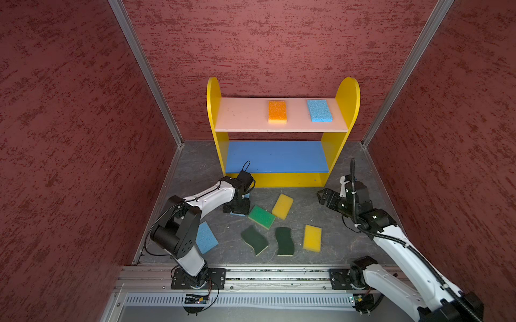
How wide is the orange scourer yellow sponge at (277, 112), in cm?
7.6
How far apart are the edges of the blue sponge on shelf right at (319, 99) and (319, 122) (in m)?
0.121
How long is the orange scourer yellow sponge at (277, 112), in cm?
11.7
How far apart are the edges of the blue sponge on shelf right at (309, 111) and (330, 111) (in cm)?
8.3
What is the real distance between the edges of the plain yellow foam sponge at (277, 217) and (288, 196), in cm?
11.6
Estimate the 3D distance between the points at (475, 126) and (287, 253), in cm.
78.6
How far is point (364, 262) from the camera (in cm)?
67.3
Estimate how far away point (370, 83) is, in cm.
95.9
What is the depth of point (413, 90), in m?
0.883
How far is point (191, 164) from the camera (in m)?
1.127
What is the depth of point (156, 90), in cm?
97.8
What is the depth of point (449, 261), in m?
0.709
